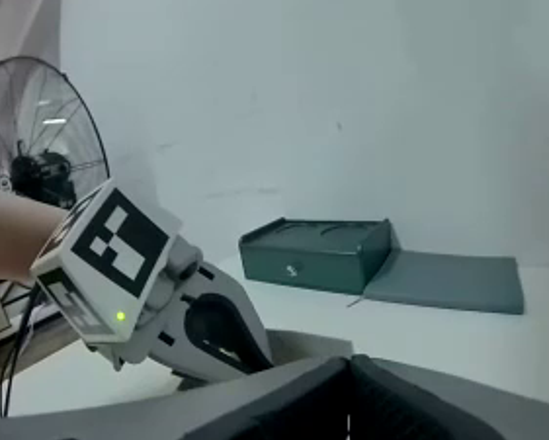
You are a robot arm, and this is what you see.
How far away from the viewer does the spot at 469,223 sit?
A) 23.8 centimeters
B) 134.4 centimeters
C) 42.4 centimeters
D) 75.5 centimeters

C

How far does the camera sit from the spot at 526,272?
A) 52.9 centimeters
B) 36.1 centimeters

B

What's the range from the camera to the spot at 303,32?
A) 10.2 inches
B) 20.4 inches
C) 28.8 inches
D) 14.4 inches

B

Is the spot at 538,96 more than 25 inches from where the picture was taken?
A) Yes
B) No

B

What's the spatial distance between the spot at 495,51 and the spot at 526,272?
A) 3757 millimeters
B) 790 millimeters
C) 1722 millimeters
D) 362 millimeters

D

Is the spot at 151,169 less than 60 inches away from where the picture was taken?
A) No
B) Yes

B

